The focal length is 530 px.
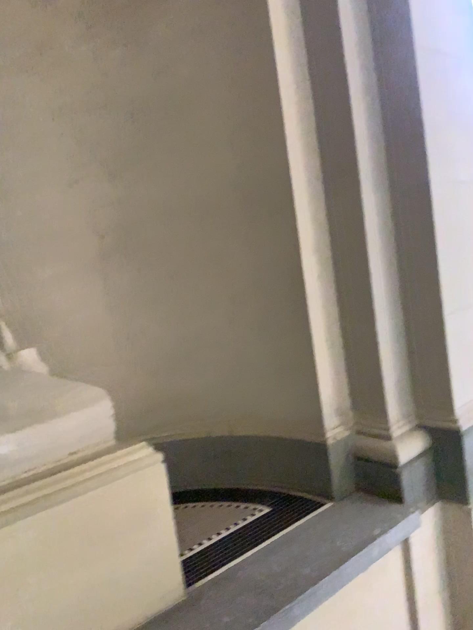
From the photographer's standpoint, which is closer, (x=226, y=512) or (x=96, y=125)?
(x=226, y=512)

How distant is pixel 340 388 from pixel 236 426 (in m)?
0.50

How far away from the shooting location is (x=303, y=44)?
2.09 metres

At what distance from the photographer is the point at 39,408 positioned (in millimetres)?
1520

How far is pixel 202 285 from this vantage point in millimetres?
2350

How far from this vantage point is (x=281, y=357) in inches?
87.4

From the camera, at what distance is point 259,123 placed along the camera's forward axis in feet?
6.90

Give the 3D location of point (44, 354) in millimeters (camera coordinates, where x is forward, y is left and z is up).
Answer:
(2328, 853, -182)

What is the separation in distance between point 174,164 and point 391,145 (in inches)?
35.9

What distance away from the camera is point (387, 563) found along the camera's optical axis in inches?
79.1

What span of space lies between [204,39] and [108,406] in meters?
1.55

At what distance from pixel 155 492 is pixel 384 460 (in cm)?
96

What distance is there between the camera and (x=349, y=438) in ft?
7.17

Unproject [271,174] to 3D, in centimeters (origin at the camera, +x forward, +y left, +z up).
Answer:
(210, -13, 55)

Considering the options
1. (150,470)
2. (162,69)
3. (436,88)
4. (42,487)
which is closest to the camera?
(42,487)

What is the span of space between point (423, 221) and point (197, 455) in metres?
1.41

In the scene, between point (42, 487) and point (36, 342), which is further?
point (36, 342)

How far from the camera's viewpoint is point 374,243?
208cm

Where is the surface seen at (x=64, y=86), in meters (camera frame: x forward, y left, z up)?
(2.30, 0.75, 0.99)

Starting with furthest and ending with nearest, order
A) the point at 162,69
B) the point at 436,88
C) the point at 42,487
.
the point at 162,69, the point at 436,88, the point at 42,487

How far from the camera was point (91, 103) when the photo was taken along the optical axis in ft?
7.58

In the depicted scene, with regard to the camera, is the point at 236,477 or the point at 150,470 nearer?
the point at 150,470

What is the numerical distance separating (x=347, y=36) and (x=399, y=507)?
1.81m
